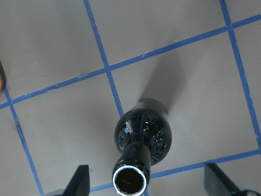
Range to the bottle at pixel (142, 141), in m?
About 0.21 meters.
